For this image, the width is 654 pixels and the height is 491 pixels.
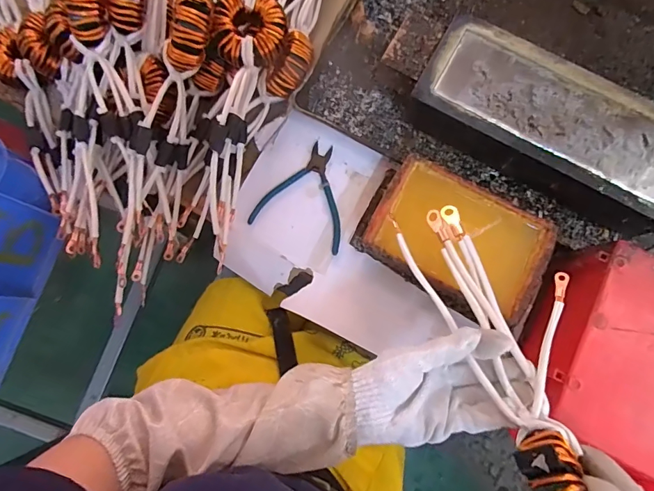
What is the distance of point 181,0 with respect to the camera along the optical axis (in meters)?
0.44

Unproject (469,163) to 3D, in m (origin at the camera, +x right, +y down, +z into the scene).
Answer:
(0.196, -0.113, 0.571)

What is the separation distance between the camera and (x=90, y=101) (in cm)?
49.1

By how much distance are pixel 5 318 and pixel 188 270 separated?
2.086 feet

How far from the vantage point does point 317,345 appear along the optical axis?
56.7 cm

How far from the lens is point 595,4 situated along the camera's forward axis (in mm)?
617

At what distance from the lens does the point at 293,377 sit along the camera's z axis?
379 mm

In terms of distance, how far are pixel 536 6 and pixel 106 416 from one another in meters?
0.75

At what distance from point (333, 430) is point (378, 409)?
41 mm

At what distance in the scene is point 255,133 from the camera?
0.57m

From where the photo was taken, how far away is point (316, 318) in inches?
21.26

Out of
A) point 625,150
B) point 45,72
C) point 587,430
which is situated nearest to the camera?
point 587,430

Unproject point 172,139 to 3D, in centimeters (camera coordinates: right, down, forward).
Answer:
(-18.7, -12.9, 50.8)

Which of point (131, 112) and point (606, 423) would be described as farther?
point (131, 112)

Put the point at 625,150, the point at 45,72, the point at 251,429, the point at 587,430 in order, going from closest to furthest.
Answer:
the point at 251,429 → the point at 587,430 → the point at 625,150 → the point at 45,72

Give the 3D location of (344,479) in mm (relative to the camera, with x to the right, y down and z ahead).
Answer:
(18, 243, 454)

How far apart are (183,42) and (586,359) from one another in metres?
0.54

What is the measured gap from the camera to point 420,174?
508 millimetres

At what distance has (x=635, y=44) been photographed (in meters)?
0.61

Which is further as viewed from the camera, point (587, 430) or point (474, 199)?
point (474, 199)

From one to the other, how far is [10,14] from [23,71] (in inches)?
3.77

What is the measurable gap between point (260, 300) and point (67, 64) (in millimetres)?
404

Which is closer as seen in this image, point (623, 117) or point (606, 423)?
point (606, 423)
